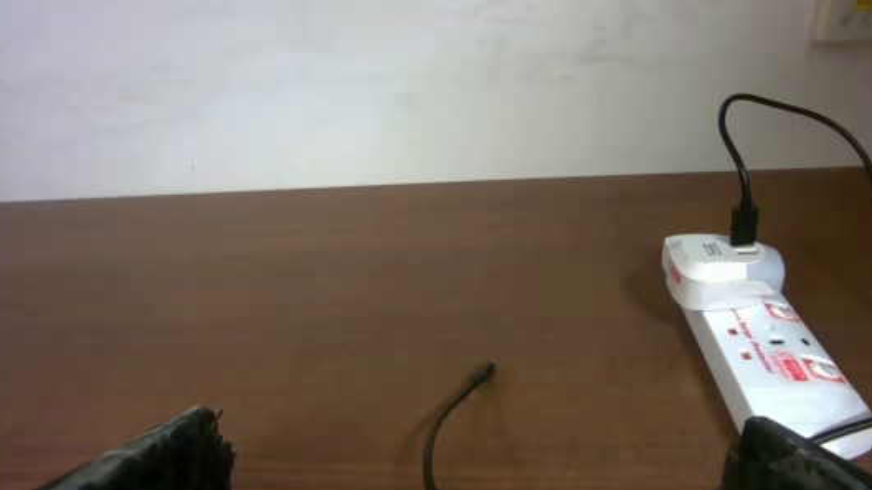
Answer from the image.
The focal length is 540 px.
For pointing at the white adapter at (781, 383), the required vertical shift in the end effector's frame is down.
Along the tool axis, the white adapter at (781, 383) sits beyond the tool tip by 6.5 inches.
